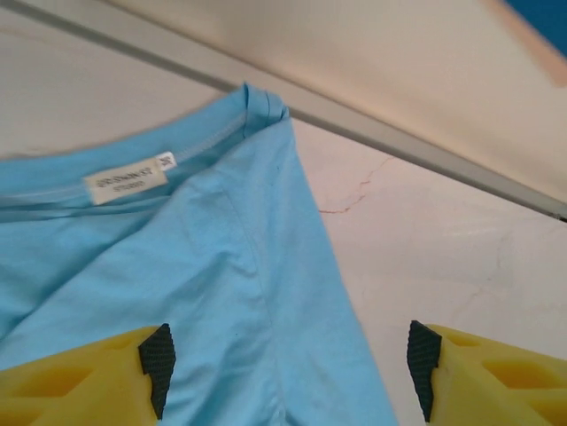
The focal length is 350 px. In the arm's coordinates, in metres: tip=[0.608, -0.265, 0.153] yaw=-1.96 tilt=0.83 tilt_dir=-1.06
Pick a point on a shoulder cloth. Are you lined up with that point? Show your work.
Shoulder cloth: pixel (238, 293)
Going straight down, the gripper lands at: (163, 304)
Error right in the picture ≈ 0.048 m
Error up in the picture ≈ 0.005 m
Picture right, in the arm's axes = (cos(yaw), sin(yaw)) = (cos(-1.96), sin(-1.96)) = (-0.379, -0.925)
Picture up, in the arm's axes = (-sin(yaw), cos(yaw)) = (0.925, -0.379)
Move = error right × picture right + error up × picture up = 0.048 × (-0.379, -0.925) + 0.005 × (0.925, -0.379) = (-0.014, -0.046) m
Goal = tip + move = (0.608, -0.265) + (-0.014, -0.046) = (0.594, -0.311) m
Length of the move = √((-0.014)² + (-0.046)²) = 0.048 m
Lined up (within 0.02 m)? 0.048 ≥ 0.02, so no
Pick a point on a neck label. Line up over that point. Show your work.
Neck label: pixel (126, 182)
Going straight down, the gripper lands at: (163, 304)
Error right in the picture ≈ -0.024 m
Error up in the picture ≈ 0.069 m
Picture right, in the arm's axes = (cos(yaw), sin(yaw)) = (cos(-1.96), sin(-1.96)) = (-0.379, -0.925)
Picture up, in the arm's axes = (-sin(yaw), cos(yaw)) = (0.925, -0.379)
Move = error right × picture right + error up × picture up = -0.024 × (-0.379, -0.925) + 0.069 × (0.925, -0.379) = (0.073, -0.004) m
Goal = tip + move = (0.608, -0.265) + (0.073, -0.004) = (0.681, -0.269) m
Length of the move = √(0.073² + (-0.004)²) = 0.073 m
Already lined up (within 0.02 m)? 0.073 ≥ 0.02, so no
